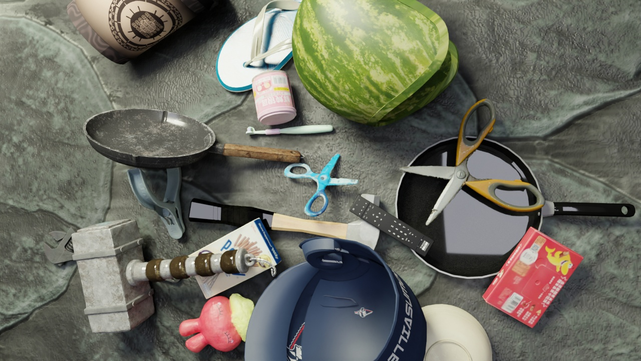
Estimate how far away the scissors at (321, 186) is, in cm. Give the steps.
Edges: (304, 209), (358, 180)
Actual size across the view ≈ 10.3 cm
Size in the image = √((358 − 304)² + (209 − 180)²) = 61 px
Focal length ≈ 460 px
Distance = focal length × actual size / size in the image = 460 × 10.3 / 61 = 77.7 cm
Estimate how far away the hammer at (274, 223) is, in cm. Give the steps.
Edges: (189, 207), (378, 236)
Actual size across the view ≈ 32.4 cm
Size in the image = √((378 − 189)² + (236 − 207)²) = 191 px
Distance = focal length × actual size / size in the image = 460 × 32.4 / 191 = 78.0 cm
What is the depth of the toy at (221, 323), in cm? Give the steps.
Edges: (180, 324), (248, 324)
Actual size across the view ≈ 11.5 cm
Size in the image = 248 − 180 = 68 px
Distance = focal length × actual size / size in the image = 460 × 11.5 / 68 = 77.8 cm
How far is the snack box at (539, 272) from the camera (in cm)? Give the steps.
Edges: (557, 241), (507, 314)
Actual size across the view ≈ 13.3 cm
Size in the image = √((557 − 507)² + (314 − 241)²) = 88 px
Distance = focal length × actual size / size in the image = 460 × 13.3 / 88 = 69.5 cm
